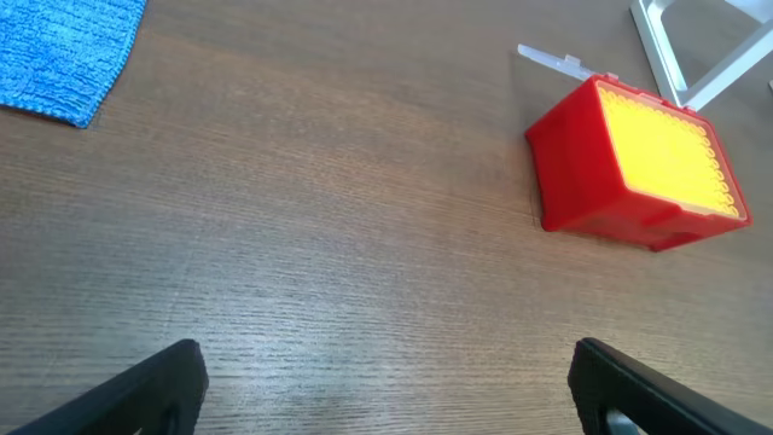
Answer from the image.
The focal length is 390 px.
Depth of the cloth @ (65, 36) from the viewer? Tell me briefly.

Estimated at 17.5 cm.

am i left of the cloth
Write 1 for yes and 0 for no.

0

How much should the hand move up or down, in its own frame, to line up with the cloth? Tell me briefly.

About 7.0 cm up.

